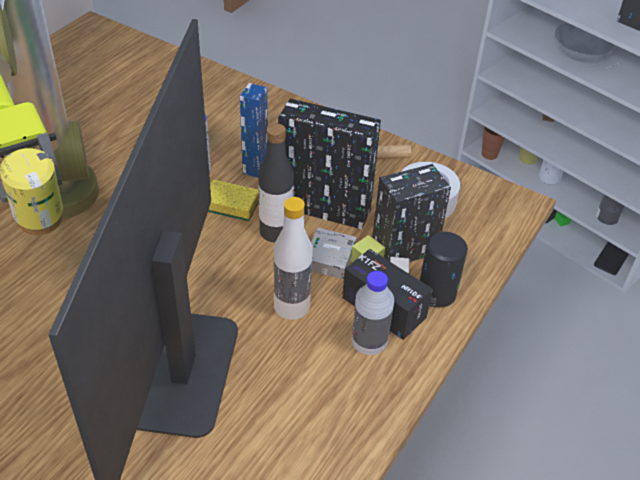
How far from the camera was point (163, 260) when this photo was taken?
3.457ft

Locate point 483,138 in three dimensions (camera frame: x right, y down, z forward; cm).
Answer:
(49.7, -30.9, 251.1)

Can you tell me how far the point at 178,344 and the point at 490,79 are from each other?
149.8cm

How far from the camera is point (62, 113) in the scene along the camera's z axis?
139.8 cm

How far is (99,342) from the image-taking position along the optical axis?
2.904 ft

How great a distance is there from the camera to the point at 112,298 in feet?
2.993

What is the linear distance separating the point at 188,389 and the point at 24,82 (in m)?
0.555

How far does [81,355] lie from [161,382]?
1.391 feet

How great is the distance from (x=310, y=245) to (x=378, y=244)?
0.638ft

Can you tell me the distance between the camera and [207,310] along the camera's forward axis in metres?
1.359

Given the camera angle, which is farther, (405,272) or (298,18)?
(298,18)

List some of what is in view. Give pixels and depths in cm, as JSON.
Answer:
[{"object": "can", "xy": [443, 267], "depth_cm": 130.6}, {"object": "sponge", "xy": [233, 200], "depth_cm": 150.3}]

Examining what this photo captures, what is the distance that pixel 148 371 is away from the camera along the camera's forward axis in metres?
1.108

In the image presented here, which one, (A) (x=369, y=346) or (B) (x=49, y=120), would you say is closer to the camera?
(A) (x=369, y=346)

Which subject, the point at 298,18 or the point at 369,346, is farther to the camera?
the point at 298,18

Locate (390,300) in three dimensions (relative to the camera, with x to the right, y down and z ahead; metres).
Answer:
(0.106, 0.091, 1.242)

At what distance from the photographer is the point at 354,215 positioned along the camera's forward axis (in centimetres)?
148.5

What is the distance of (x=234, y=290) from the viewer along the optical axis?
54.76 inches
